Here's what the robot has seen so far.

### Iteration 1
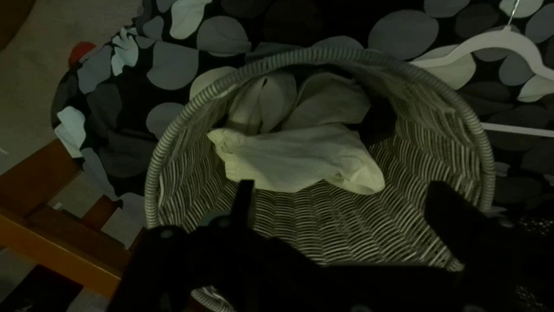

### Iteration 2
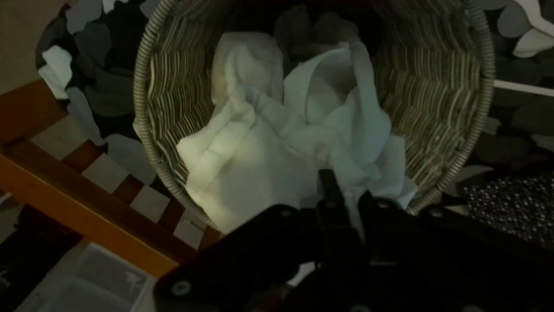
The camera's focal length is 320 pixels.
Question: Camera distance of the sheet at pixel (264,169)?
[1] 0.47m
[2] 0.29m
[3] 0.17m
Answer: [3] 0.17m

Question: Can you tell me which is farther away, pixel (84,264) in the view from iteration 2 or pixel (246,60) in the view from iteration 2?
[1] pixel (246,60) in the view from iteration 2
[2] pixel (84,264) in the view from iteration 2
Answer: [2] pixel (84,264) in the view from iteration 2

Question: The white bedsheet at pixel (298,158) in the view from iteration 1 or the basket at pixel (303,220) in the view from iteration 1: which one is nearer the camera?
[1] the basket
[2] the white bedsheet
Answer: [2] the white bedsheet

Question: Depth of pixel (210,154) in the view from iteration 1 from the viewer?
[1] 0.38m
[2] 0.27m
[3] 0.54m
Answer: [1] 0.38m

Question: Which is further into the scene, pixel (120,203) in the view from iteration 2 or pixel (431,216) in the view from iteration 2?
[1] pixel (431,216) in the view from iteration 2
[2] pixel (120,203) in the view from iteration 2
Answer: [2] pixel (120,203) in the view from iteration 2

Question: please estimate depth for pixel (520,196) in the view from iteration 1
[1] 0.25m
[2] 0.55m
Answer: [2] 0.55m

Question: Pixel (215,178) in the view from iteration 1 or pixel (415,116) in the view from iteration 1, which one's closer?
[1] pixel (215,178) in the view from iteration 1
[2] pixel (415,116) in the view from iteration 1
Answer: [2] pixel (415,116) in the view from iteration 1

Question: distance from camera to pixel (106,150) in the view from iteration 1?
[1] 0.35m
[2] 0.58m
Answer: [2] 0.58m

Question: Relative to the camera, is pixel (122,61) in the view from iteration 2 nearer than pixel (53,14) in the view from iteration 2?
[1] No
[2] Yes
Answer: [2] Yes

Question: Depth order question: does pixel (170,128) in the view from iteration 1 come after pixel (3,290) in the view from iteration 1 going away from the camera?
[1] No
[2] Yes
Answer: [1] No

